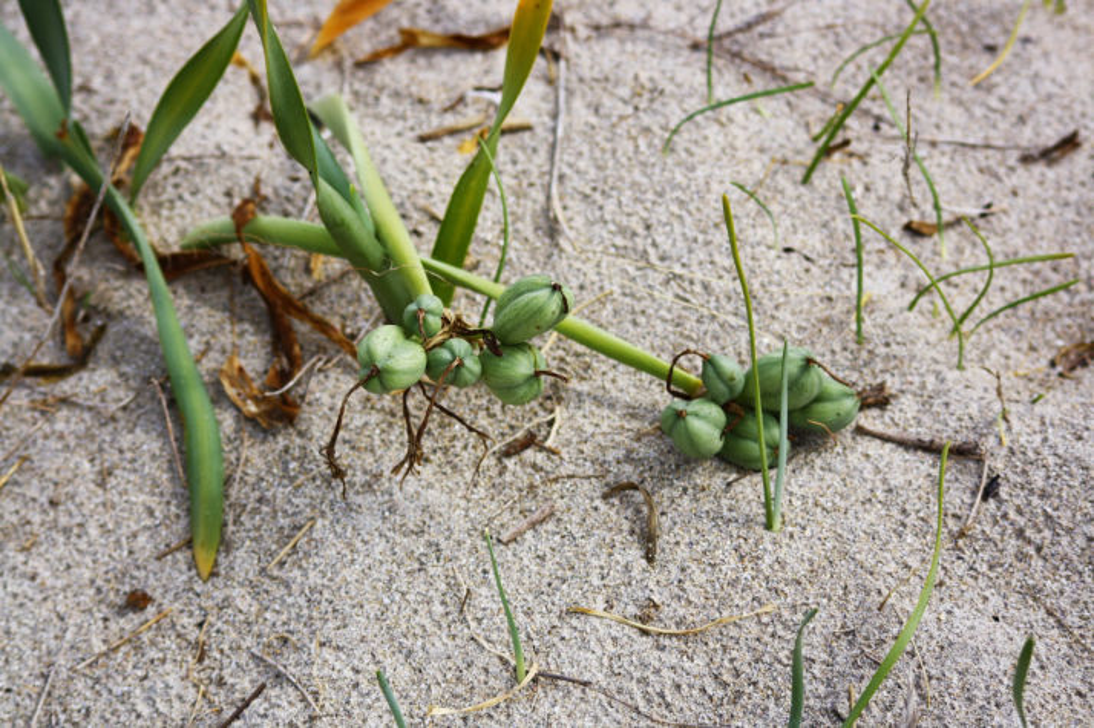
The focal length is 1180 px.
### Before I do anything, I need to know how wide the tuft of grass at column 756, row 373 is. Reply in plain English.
The tuft of grass at column 756, row 373: about 9 mm.

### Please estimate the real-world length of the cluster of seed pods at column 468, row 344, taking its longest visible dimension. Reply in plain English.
Roughly 64 mm at its longest.

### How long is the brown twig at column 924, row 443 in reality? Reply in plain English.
I'd say 42 mm.

